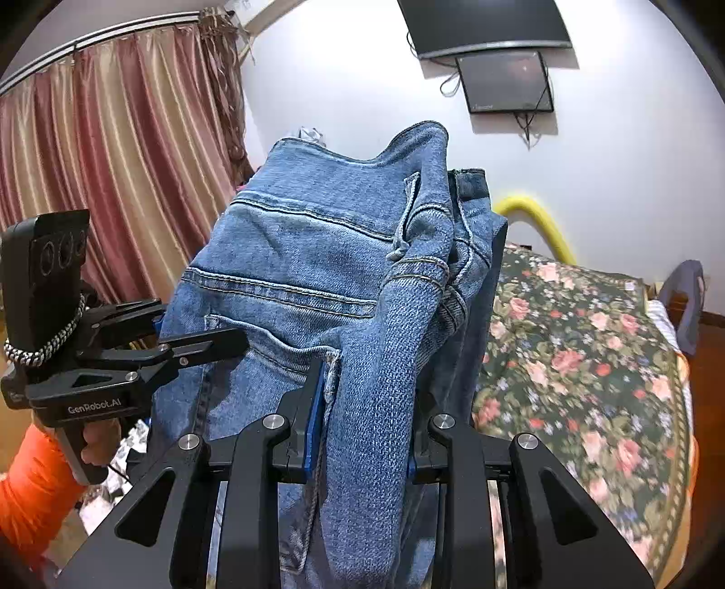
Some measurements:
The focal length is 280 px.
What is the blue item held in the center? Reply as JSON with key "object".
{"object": "denim garment"}
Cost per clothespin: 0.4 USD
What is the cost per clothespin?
0.4 USD
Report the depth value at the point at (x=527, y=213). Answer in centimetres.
111.2 cm
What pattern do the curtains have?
The curtains have vertical stripes in reddish and tan tones.
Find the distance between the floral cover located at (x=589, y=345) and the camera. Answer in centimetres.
37.1 cm
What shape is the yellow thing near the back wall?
A curved tube
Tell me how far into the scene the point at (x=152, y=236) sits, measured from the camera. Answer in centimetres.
119.3 cm
